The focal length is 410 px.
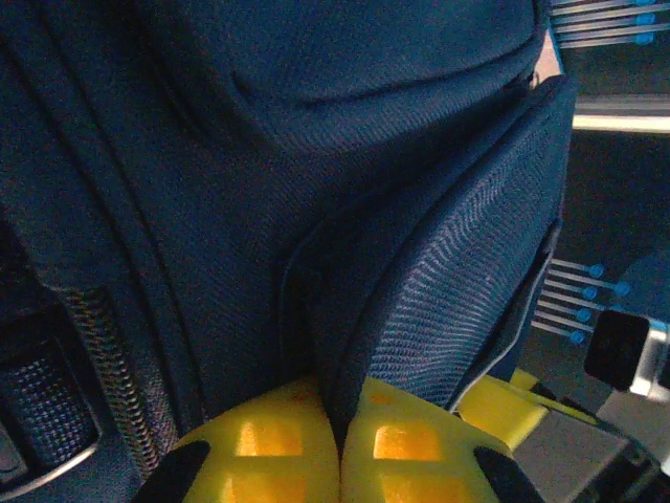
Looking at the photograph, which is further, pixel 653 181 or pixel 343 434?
pixel 653 181

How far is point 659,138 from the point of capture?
626 millimetres

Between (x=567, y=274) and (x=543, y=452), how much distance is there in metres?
0.59

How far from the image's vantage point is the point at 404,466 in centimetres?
5.8

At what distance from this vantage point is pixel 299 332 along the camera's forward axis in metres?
0.10

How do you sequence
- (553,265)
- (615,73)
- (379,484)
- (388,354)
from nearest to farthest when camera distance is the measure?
(379,484), (388,354), (615,73), (553,265)

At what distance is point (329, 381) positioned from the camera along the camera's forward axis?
7.5 centimetres

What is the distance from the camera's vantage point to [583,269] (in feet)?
2.17

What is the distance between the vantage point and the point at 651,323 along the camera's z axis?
210 millimetres

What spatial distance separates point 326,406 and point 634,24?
0.61 m

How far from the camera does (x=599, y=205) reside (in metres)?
0.66

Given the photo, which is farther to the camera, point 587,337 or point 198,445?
point 587,337

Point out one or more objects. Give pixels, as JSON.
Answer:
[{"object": "navy backpack", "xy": [314, 189]}]

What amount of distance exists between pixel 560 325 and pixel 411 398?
69.4 centimetres

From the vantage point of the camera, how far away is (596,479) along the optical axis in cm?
17.1

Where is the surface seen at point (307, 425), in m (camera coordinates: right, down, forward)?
(-0.005, 0.030, 0.069)

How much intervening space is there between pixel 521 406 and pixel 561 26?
1.731ft

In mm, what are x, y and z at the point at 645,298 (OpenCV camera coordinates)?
(469, 71, 609)
